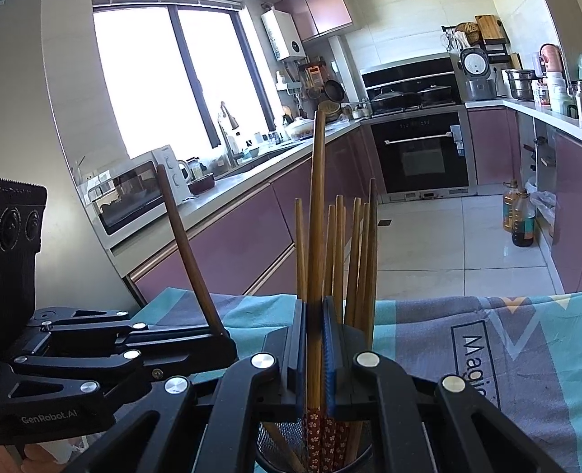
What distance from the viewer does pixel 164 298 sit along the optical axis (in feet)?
1.83

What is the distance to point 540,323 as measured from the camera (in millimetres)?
192

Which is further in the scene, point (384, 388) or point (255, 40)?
point (255, 40)

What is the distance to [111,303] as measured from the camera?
0.55m

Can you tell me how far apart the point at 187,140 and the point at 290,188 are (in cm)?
80.9

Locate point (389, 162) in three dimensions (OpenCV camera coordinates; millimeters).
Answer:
(842, -646, 2241)

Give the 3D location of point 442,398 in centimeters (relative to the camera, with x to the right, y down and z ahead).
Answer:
(3.6, 3.9, 5.2)

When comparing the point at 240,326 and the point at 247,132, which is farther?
the point at 247,132

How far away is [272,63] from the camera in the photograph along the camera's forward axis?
214.3 centimetres

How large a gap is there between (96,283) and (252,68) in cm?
225.0

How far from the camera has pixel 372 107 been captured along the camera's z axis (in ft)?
7.36

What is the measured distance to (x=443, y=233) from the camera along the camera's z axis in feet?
5.53

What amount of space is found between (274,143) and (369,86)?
1.17 metres

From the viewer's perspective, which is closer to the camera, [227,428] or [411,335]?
[227,428]

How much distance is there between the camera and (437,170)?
2045mm

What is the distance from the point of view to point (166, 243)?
77.9 cm

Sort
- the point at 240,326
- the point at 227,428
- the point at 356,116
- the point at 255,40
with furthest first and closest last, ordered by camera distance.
1. the point at 356,116
2. the point at 255,40
3. the point at 240,326
4. the point at 227,428

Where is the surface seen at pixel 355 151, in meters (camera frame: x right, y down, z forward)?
(0.506, -0.684, 2.106)

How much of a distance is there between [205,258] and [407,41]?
2649 millimetres

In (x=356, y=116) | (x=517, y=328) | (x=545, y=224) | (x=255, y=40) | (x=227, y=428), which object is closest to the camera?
(x=227, y=428)

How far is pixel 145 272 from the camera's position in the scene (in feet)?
2.33

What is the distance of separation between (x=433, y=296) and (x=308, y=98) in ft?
7.23

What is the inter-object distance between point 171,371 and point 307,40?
9.771 ft
